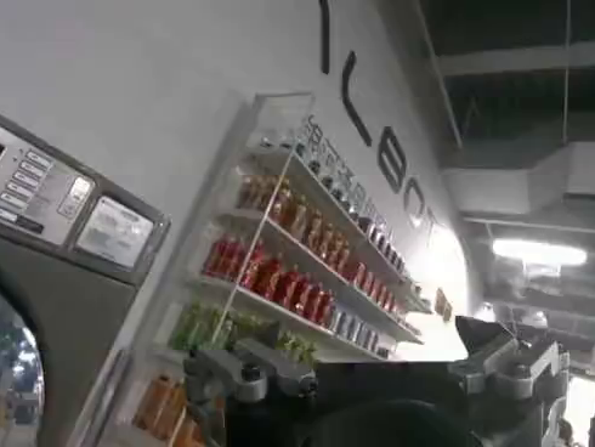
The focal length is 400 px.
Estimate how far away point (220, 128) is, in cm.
188.3
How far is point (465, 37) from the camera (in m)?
3.86
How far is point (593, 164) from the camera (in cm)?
471.2
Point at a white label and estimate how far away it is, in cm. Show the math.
Position in the image: (117, 232)
Endpoints: (89, 220), (143, 247)
Span in pixels = √((143 - 89)² + (247 - 220)²) = 60 px
Actual span ≈ 9.7 cm
Distance = focal length · actual span / span in pixels = 400 · 9.7 / 60 = 64.7 cm
